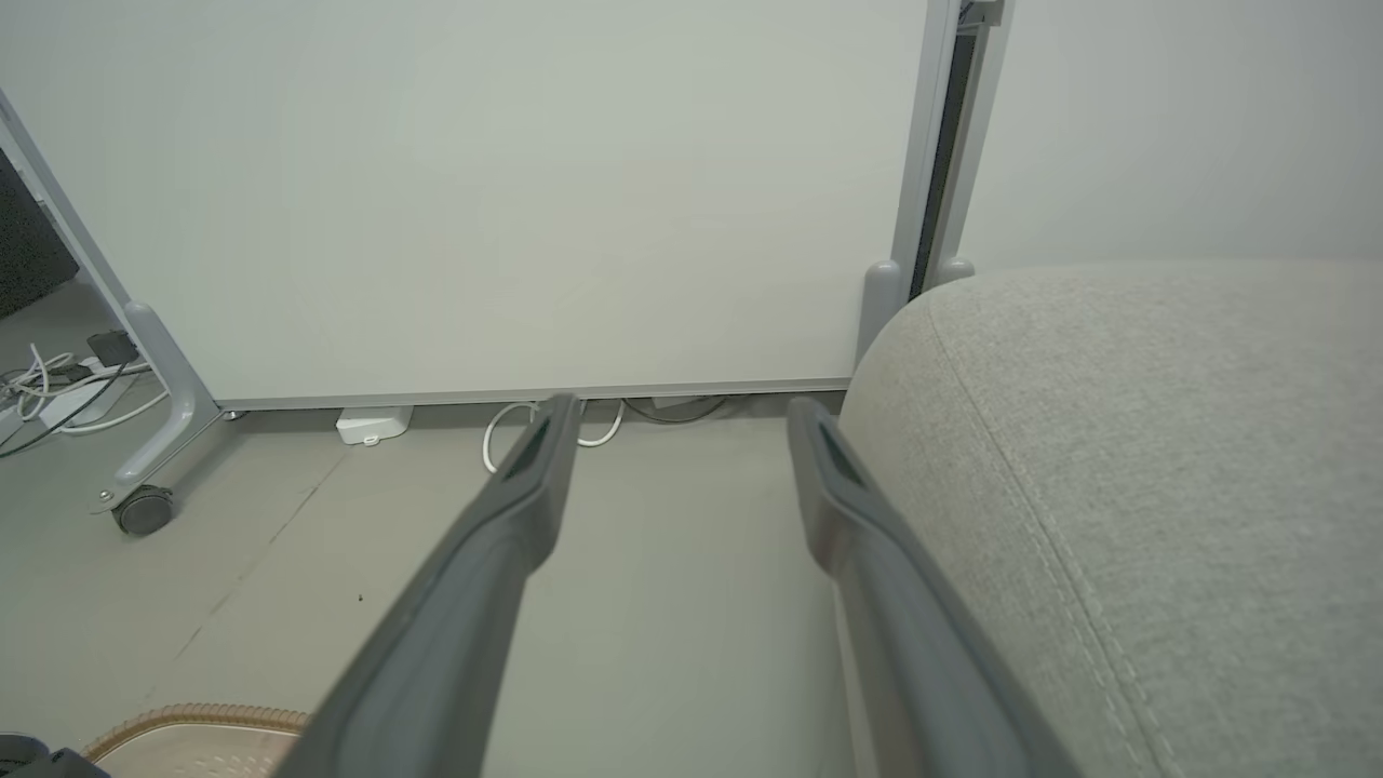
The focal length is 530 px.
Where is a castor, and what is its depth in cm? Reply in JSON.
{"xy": [141, 511], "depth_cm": 64.6}
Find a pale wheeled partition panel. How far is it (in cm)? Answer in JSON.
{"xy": [486, 193], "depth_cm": 57.3}
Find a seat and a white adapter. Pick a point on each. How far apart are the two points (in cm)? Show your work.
Seat: at (1167, 453), depth ≈ 18.5 cm
White adapter: at (372, 425), depth ≈ 77.7 cm
Offset across the image ≈ 64.1 cm
Depth offset = 77.7 - 18.5 = 59.2 cm
Distance = sqrt(offset across the image^2 + depth offset^2) = sqrt(64.1^2 + 59.2^2) = 87.3 cm
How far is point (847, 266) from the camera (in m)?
0.608
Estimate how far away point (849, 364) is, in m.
0.689
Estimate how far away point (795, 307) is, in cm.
64.0
